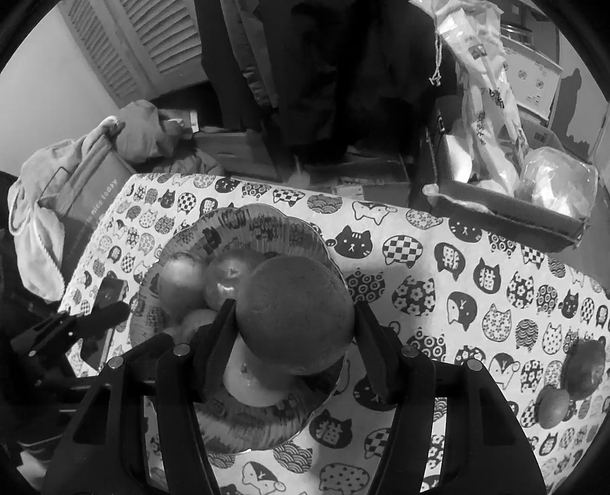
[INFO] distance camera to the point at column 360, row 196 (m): 0.544
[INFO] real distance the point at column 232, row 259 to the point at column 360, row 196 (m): 0.423
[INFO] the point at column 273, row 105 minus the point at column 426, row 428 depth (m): 0.363
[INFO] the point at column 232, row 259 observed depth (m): 0.203
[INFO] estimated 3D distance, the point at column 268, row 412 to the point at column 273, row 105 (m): 0.487
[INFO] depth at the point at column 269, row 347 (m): 0.098
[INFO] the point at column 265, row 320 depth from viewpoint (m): 0.098
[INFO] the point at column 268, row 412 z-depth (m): 0.181
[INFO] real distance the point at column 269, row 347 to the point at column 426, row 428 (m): 0.074
